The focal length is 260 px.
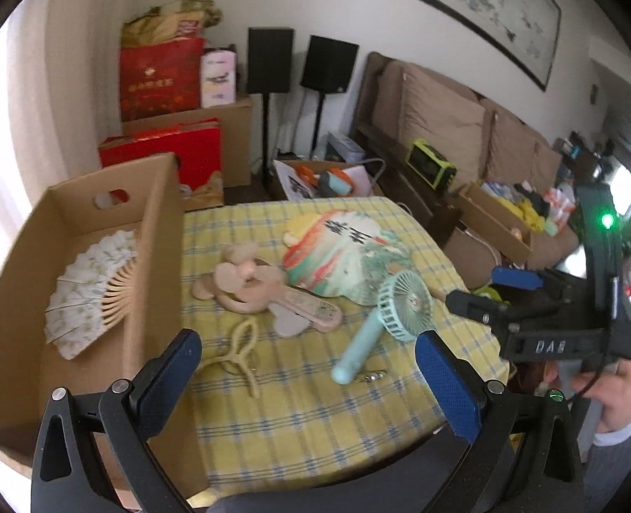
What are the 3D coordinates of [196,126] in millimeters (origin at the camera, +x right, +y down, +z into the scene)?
(-282, -313, 511)

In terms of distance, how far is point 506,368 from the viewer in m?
0.266

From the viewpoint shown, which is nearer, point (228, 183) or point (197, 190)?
point (197, 190)

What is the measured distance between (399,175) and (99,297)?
2.749 ft

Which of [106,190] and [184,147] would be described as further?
[184,147]

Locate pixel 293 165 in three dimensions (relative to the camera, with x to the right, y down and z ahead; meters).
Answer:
(-0.072, -0.298, 0.804)

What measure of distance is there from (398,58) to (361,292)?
3.824 feet

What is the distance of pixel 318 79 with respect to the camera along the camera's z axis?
78.0 centimetres

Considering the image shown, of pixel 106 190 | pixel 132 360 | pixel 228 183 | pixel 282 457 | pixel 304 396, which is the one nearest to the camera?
pixel 132 360

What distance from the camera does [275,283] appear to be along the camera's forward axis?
29.3cm

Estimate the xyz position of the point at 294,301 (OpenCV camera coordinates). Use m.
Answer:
(-0.023, 0.050, 0.280)

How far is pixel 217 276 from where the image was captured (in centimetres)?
26.1

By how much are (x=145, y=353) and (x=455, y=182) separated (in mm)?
1176

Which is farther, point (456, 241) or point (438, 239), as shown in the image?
point (456, 241)

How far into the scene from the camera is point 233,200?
71.8cm

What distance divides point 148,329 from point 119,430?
124mm

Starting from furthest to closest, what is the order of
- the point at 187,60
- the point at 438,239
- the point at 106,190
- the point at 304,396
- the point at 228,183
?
the point at 228,183
the point at 438,239
the point at 187,60
the point at 106,190
the point at 304,396

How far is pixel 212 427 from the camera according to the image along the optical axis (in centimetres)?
18.3

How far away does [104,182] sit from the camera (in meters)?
0.272

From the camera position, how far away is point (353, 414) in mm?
216

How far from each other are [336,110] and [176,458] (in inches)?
49.69

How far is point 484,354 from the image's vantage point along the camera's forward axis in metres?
0.281

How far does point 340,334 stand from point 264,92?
29.14 inches
